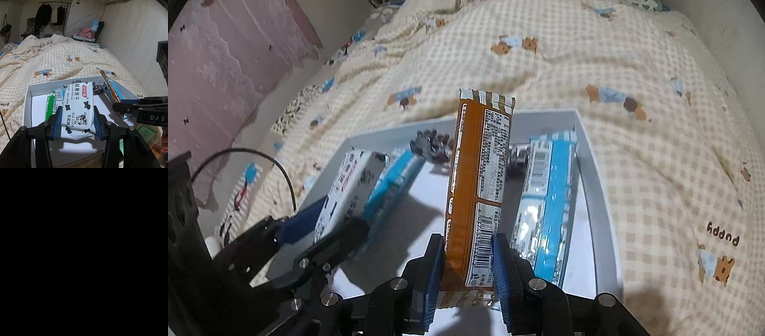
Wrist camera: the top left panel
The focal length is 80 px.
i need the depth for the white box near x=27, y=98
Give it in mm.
141

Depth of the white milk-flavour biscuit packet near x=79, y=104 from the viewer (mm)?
107

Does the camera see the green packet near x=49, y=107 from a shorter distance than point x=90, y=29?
Yes.

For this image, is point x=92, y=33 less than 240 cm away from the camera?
Yes.

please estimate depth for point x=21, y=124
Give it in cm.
12.7

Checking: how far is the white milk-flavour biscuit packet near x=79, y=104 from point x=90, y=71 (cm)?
26.2

